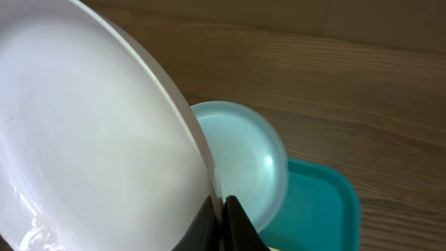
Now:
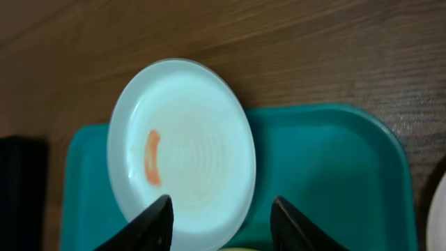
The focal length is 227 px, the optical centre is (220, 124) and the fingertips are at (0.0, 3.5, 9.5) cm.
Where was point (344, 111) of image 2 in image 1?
[333, 175]
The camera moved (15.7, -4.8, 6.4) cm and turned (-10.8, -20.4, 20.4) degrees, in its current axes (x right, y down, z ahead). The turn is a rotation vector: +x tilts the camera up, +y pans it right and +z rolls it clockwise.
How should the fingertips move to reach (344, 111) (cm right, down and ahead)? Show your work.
Same point in image 1: (333, 175)
Lens distortion: small
Corrected for the turn = (333, 175) rotated by (10.8, 20.4, -20.4) degrees = (466, 68)
Disparity in x = 466 - 344 = 122 px
Pixels from centre = 466 - 220 = 246 px
Depth = (focal length * move right - pixels from centre * move ahead) / disparity = (227 * 15.7 - 246 * 6.4) / 122 = (3563.9 - 1574.4) / 122 = 1989.5 / 122 = 16.3 cm
Right of the camera = (x - centre x) * depth / focal length = (344 - 220) * 16.3 / 227 = 8.9 cm
Down from the camera = (y - centre y) * depth / focal length = (111 - 124) * 16.3 / 227 = -0.9 cm
Offset = (right, down, depth) - fingertips = (8.9, -0.9, 16.3) - (0.0, 3.5, 9.5) = (8.9, -4.4, 6.8) cm
Between the fingers? no
